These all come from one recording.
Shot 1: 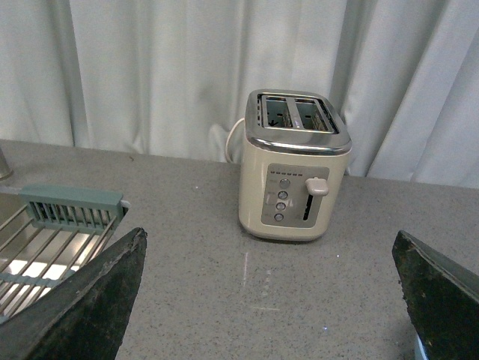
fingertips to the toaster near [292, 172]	314 millimeters.
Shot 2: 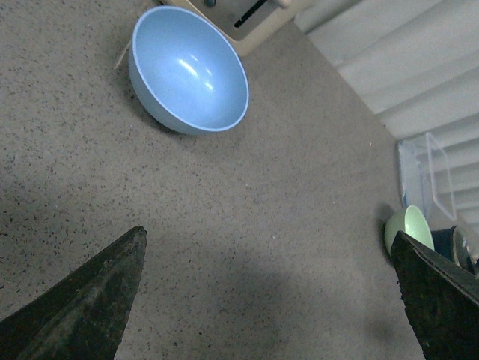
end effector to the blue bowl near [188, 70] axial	292 millimeters.
